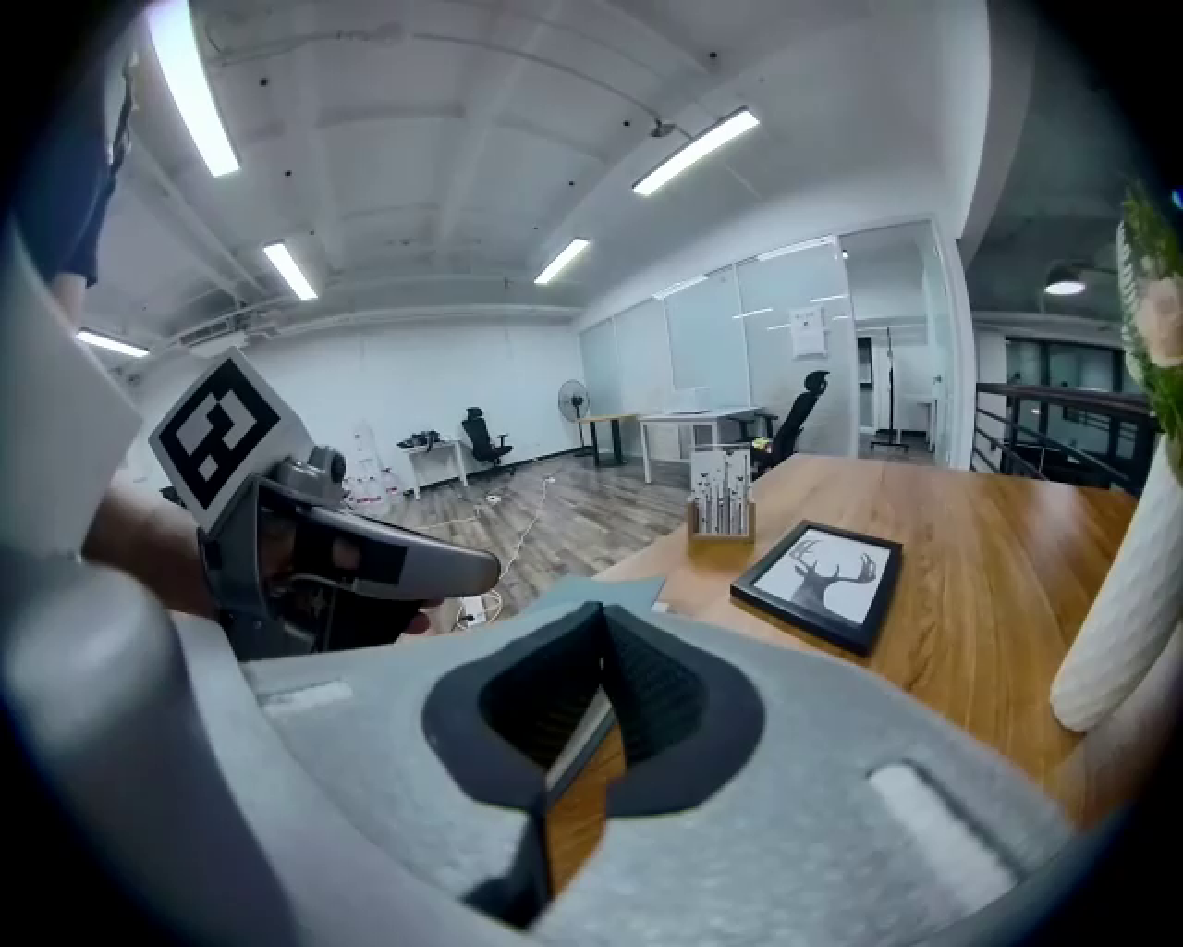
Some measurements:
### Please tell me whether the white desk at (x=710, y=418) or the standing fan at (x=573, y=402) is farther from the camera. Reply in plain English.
It would be the standing fan.

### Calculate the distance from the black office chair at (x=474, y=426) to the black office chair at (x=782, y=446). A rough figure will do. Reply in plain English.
I get 170 inches.

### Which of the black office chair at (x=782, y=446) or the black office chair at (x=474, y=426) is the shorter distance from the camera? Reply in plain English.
Looks like the black office chair at (x=782, y=446).

